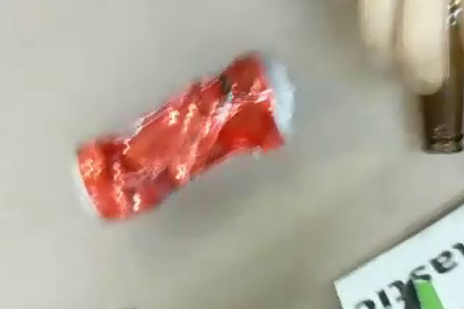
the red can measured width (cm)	4.4
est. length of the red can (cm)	13.0
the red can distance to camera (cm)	25.6
